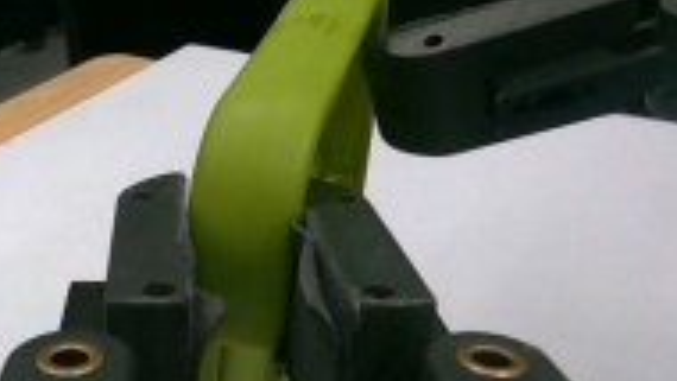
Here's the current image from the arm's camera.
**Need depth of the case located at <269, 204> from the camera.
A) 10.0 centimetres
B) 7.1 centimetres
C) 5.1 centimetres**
A

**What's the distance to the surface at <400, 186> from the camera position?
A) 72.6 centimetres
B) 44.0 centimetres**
B

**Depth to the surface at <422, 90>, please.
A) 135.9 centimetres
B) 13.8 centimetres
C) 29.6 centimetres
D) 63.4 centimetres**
B

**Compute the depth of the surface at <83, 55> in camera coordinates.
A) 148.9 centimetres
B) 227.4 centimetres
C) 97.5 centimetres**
A

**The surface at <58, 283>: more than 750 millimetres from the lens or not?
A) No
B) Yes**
A

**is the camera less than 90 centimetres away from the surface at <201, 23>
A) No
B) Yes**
A

